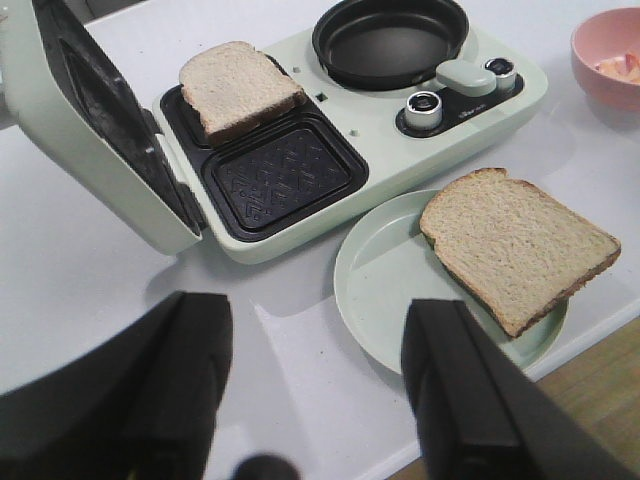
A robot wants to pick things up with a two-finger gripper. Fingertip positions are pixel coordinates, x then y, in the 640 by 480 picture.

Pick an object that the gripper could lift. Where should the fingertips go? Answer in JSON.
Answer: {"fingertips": [[398, 101], [443, 138]]}

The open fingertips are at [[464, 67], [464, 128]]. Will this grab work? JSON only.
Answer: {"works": true}

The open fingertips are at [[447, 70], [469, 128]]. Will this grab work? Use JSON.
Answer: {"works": true}

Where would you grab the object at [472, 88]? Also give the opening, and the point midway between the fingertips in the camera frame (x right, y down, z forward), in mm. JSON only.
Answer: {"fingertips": [[433, 77], [489, 121]], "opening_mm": 81, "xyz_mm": [128, -110, 451]}

